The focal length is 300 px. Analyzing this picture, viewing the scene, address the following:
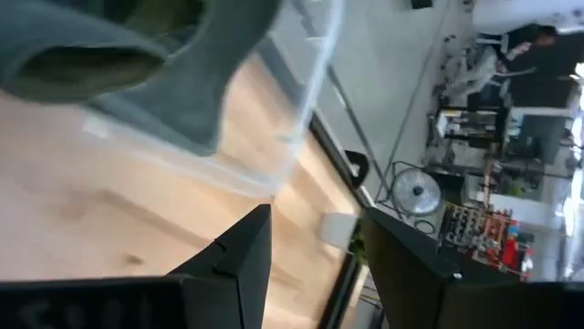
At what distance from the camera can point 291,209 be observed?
0.491 m

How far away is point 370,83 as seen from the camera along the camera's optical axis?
2588 mm

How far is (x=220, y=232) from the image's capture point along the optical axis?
372 mm

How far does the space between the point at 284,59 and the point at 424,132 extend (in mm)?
4224

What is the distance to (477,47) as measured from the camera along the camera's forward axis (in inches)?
171.17

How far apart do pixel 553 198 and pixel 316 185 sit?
15.523ft

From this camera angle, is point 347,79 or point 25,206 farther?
point 347,79

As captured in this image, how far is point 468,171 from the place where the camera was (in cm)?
441.1

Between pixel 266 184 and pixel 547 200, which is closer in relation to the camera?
pixel 266 184

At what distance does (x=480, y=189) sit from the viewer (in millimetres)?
4357

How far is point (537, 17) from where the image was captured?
395.8 centimetres

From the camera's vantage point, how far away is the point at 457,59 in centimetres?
450.4

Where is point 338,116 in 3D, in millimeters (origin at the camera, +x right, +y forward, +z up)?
(329, 2243, 384)

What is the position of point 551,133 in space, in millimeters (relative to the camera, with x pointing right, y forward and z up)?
(3143, 3574, 407)

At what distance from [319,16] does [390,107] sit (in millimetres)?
2991

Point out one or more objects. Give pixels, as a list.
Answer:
- cap [119, 55]

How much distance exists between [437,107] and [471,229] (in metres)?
1.949

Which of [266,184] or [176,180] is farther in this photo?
[266,184]
